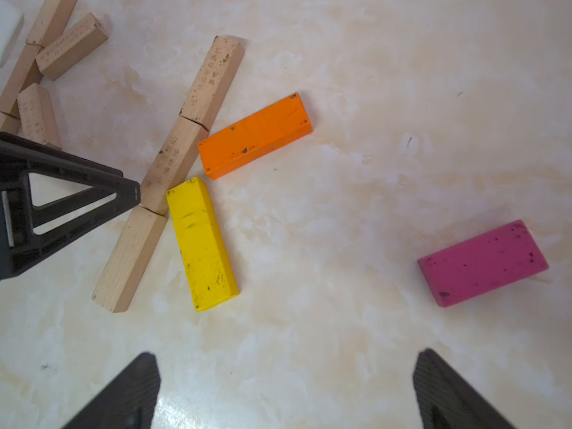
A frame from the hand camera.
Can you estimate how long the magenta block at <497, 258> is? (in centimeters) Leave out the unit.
6.3
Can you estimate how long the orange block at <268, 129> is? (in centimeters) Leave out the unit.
8.8
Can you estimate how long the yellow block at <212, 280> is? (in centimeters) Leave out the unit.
9.0
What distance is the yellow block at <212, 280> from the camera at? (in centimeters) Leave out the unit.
21.0
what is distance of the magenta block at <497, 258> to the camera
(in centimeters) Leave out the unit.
17.2
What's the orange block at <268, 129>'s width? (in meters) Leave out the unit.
0.032
